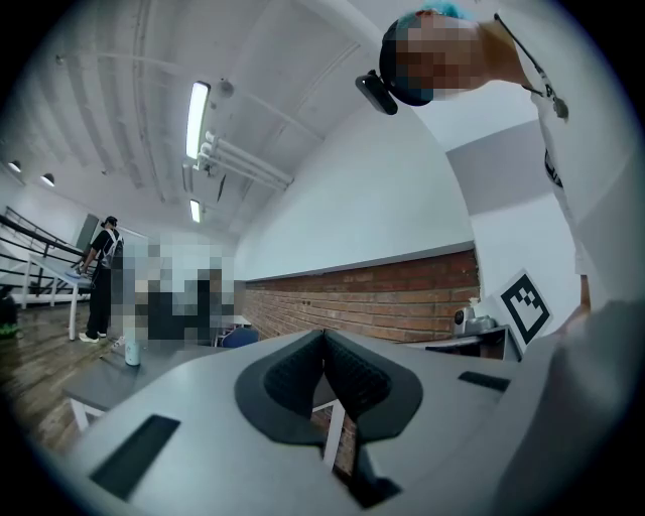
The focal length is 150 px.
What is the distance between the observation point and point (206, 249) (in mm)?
4552

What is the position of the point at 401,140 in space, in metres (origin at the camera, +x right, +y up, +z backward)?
(0.508, 0.717, -0.771)

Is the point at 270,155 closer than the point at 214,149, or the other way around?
the point at 214,149

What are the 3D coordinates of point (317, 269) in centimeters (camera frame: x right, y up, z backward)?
(-2.0, -10.6, -105.0)

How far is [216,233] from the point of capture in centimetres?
480.8

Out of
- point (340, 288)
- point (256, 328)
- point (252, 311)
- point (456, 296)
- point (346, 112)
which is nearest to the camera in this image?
point (456, 296)

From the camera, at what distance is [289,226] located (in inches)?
66.05

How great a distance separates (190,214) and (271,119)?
4496 millimetres

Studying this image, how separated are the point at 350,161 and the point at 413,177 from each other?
2.115 feet

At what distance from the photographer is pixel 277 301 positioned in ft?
5.603

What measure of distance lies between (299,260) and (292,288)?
1.317ft

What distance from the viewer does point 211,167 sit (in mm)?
2013

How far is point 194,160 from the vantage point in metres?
1.759

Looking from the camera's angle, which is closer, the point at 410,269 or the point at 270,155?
the point at 410,269

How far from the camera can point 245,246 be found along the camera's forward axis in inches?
143.79

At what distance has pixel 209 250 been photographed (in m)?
4.616

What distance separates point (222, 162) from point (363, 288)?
7.710 ft
